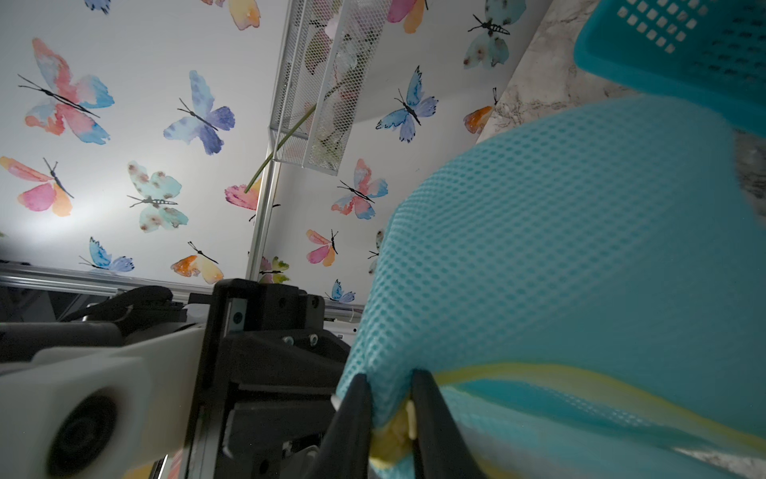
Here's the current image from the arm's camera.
In the left-right direction, how far is the teal basket at pixel (687, 48) from the fingers in centimeters? Reply in plain English.
Answer:
Roughly 30.4cm to the right for the teal basket at pixel (687, 48).
What is the depth gap between the gripper fingertips and the teal basket at pixel (687, 48), along the approach direction only in centimeters? Reply in plain English.
Answer:
That'd be 26.2cm.
Identify whether the end effector should move up or down in the wrist image to point at the teal basket at pixel (687, 48). Reply in plain English.
Answer:
Go up to aim at the teal basket at pixel (687, 48).
